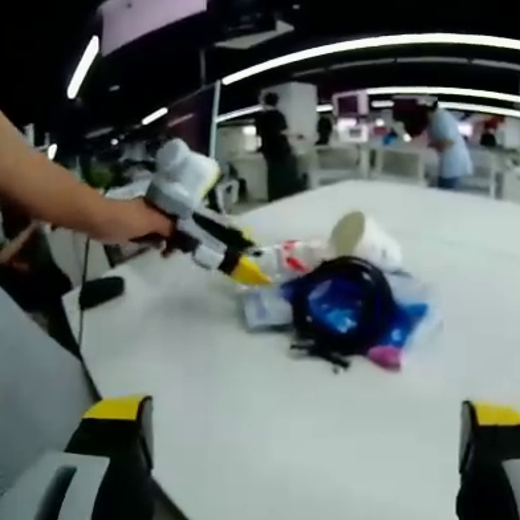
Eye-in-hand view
Measured along its longest side, the white paper cup @ (358, 236) is about 94 mm.
